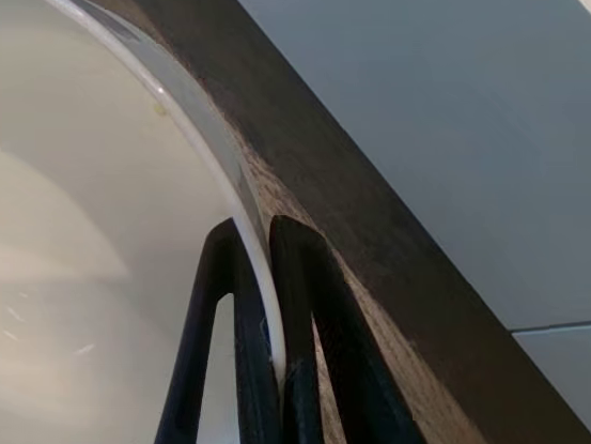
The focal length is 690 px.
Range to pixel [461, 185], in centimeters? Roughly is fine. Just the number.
51
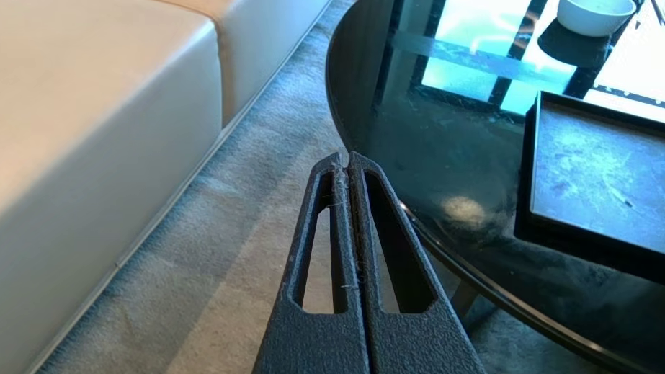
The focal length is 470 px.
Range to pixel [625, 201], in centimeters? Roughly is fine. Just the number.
53
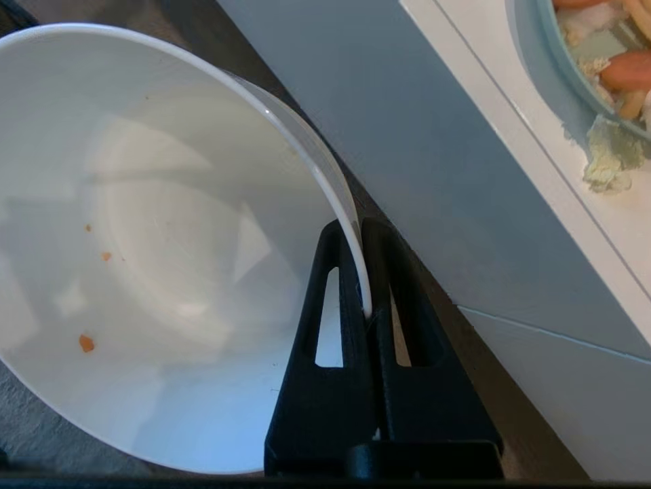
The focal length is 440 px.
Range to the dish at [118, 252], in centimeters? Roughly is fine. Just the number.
17
